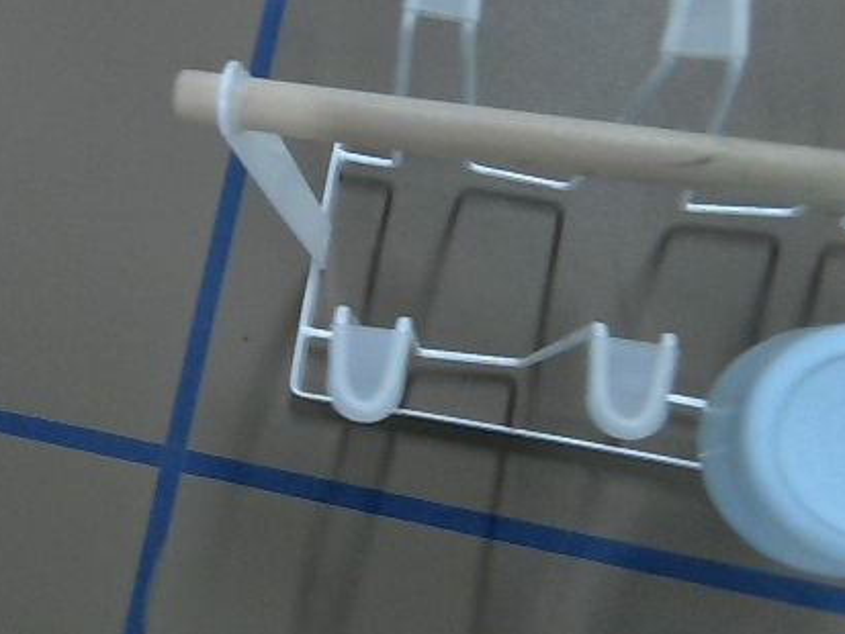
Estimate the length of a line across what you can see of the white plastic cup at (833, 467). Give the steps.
Actual span ≈ 6.0 cm
Endpoints: (833, 326), (833, 575)
Span in pixels = 575 - 326 = 249 px
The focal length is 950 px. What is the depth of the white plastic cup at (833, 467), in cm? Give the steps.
Depth = focal length × actual span / span in pixels = 950 × 6.0 / 249 = 22.9 cm
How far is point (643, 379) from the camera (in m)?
0.232
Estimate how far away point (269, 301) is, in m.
0.411
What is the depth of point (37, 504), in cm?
41.3
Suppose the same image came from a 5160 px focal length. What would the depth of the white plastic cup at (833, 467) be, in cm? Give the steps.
Depth = focal length × actual span / span in pixels = 5160 × 6.0 / 249 = 124.3 cm
